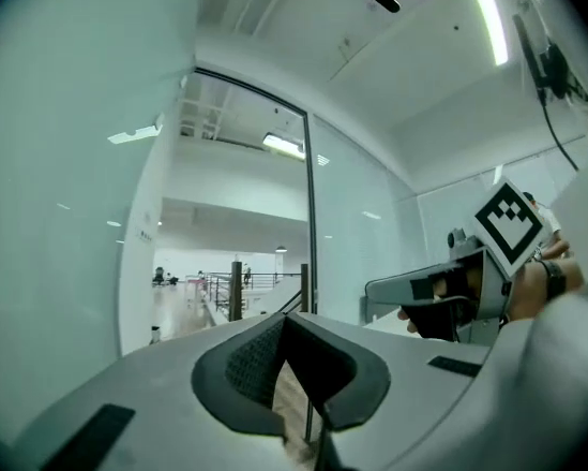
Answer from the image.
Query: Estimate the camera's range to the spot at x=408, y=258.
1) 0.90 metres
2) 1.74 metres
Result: 2
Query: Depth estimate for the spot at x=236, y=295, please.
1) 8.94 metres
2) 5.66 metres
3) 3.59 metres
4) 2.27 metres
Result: 4
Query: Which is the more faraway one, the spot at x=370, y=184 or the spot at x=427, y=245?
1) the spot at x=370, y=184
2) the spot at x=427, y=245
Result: 2
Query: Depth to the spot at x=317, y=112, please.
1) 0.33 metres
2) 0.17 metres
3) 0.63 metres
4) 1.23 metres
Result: 4
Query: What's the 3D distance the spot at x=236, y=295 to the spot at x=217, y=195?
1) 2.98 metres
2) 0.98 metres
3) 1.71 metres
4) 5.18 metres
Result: 3
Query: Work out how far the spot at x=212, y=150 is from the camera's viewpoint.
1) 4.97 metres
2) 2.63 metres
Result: 2
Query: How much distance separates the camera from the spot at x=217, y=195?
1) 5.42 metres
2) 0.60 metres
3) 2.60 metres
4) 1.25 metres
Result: 3
